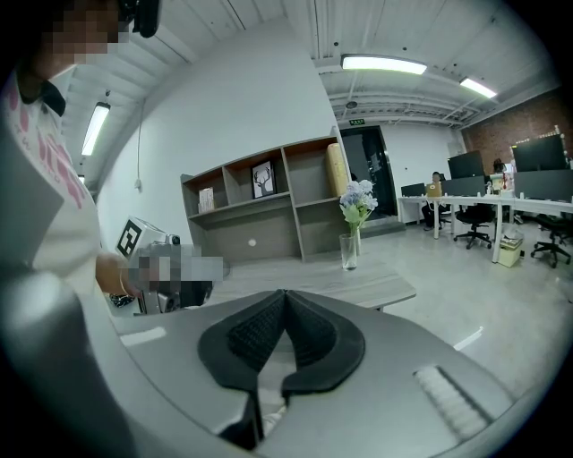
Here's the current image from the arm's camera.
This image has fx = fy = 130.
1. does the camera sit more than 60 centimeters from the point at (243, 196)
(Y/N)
Y
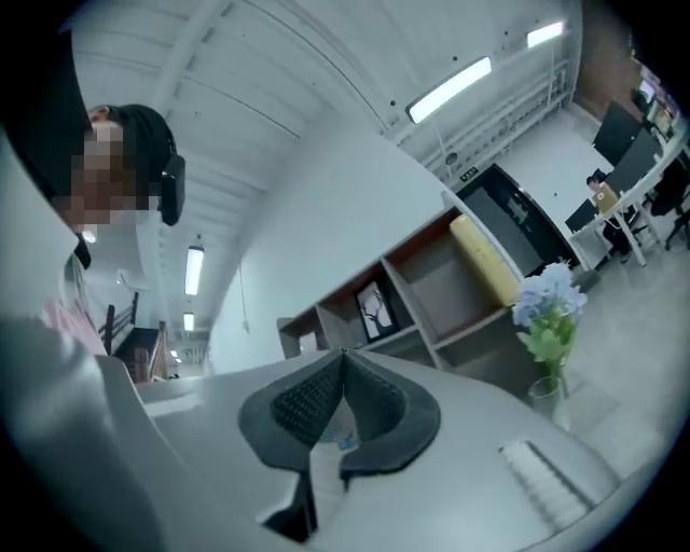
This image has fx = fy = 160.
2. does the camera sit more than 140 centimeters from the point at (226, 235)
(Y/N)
Y
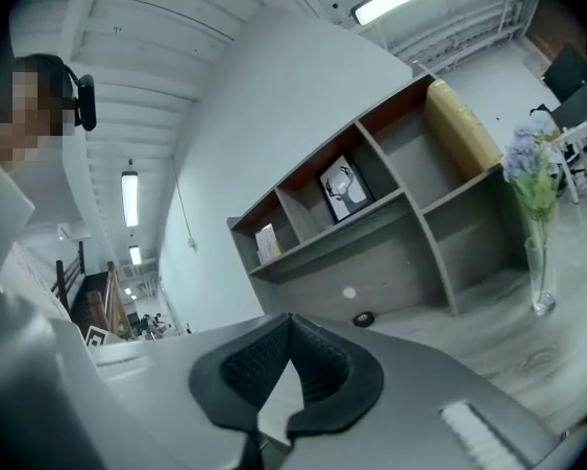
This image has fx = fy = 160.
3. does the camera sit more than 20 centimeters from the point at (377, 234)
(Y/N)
Y
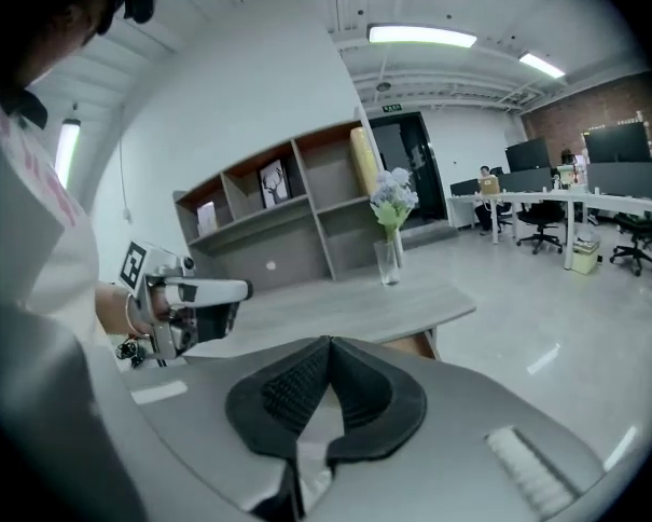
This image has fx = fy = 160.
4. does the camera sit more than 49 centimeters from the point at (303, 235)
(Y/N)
Y
